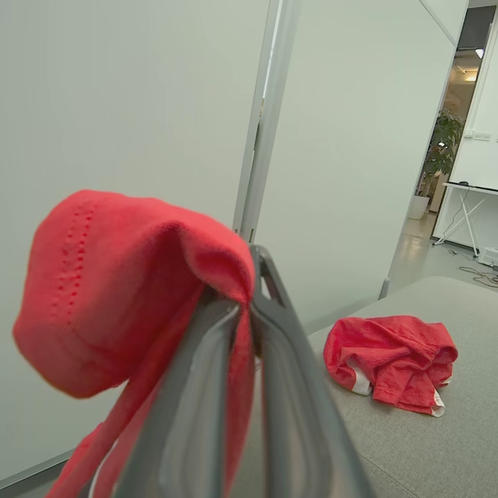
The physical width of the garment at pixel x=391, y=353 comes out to 18.5 centimetres.
